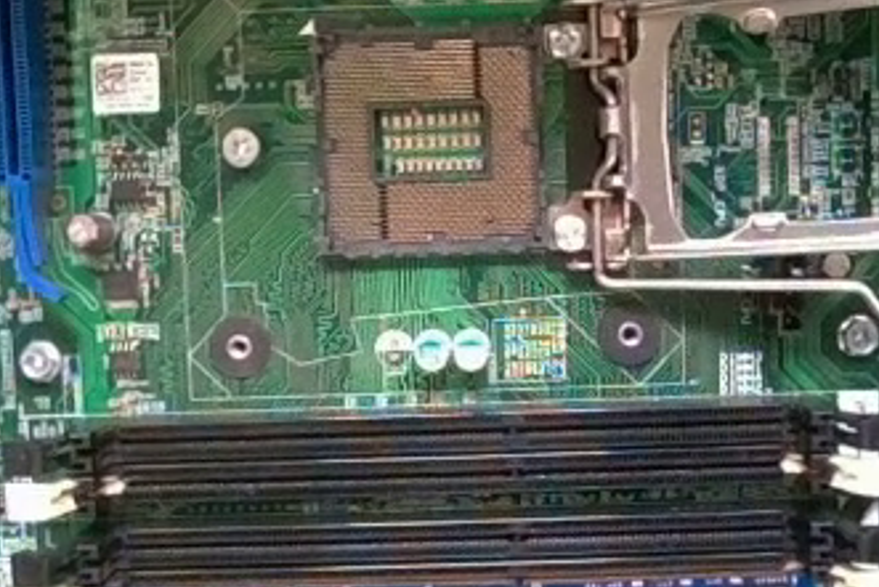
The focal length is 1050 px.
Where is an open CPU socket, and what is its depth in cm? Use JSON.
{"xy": [431, 142], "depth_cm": 19.8}
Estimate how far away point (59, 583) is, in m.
0.19
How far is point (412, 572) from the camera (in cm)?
20.0
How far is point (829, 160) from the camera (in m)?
0.20
